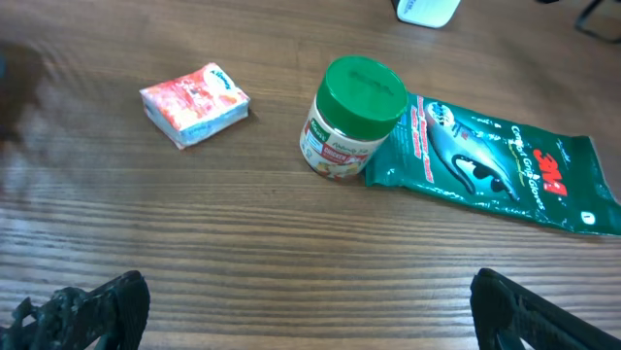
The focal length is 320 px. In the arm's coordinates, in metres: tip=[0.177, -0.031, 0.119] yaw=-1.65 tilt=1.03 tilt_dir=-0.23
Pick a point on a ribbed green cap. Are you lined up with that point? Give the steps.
Ribbed green cap: at (361, 93)
Where the gripper would land, going straight down: (258, 331)
Error right in the image ≈ 0.049 m
Error up in the image ≈ 0.148 m
Image right, in the arm's axes = (cos(yaw), sin(yaw)) = (cos(-1.65), sin(-1.65)) = (-0.079, -0.997)
Image up, in the arm's axes = (-sin(yaw), cos(yaw)) = (0.997, -0.079)
Move = error right · image right + error up · image up = 0.049 · (-0.079, -0.997) + 0.148 · (0.997, -0.079) = (0.144, -0.061) m
Goal = tip + move = (0.177, -0.031) + (0.144, -0.061) = (0.321, -0.092) m
Distance to move = √(0.144² + (-0.061)²) = 0.156 m
Lined up (within 0.02 m)? 0.156 ≥ 0.02, so no
